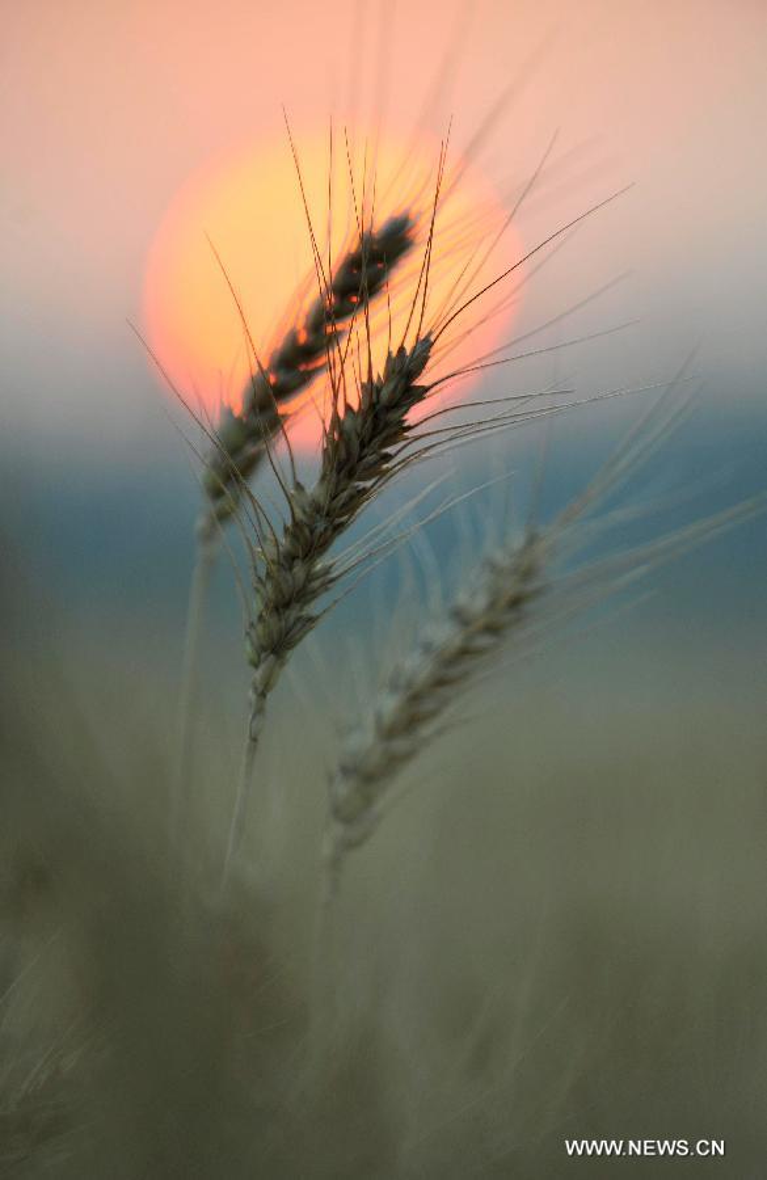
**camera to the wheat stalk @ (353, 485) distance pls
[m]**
Roughly 0.325 m from the viewpoint.

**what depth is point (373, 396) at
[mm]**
Looks like 324 mm.

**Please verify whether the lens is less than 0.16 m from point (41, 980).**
No

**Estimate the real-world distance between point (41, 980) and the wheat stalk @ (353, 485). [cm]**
They're about 12.8 cm apart.

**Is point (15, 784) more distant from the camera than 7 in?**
Yes

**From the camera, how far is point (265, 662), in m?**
Somewhere near 0.325 m.

